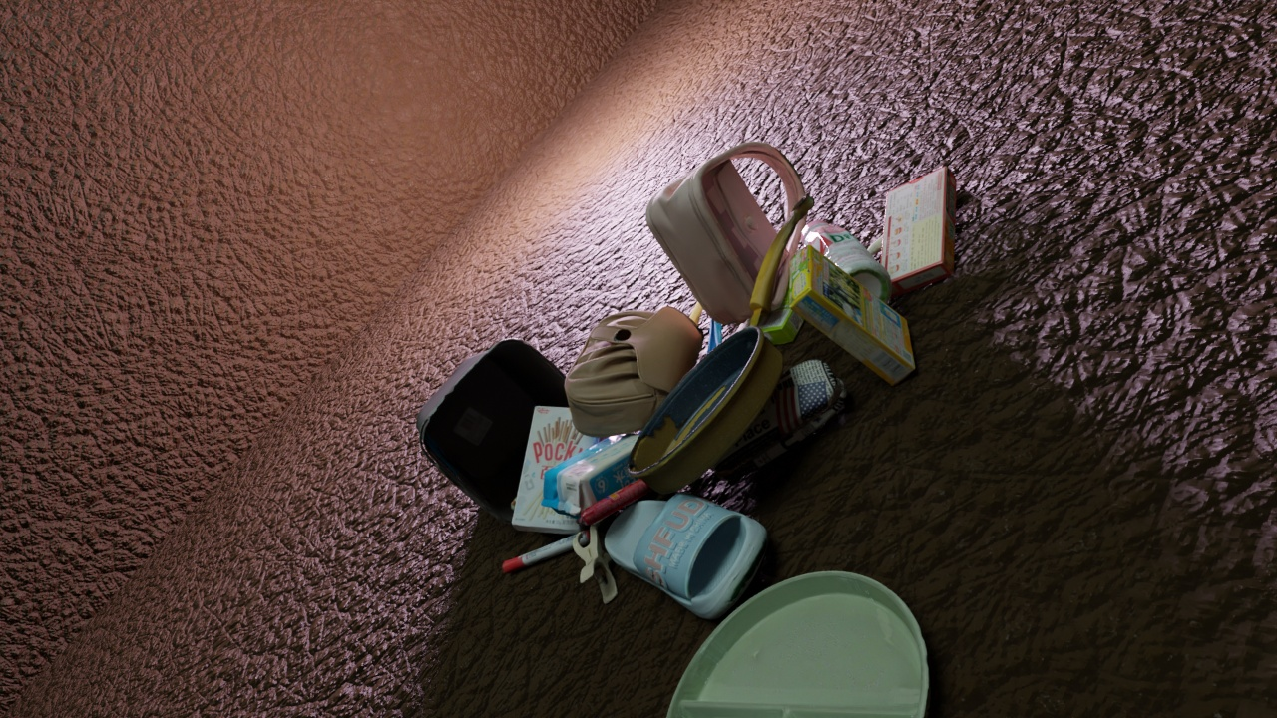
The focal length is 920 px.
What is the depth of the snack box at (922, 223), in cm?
101.8
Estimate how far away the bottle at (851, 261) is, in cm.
102.8
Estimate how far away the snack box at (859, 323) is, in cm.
89.7
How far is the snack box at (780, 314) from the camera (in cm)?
113.8
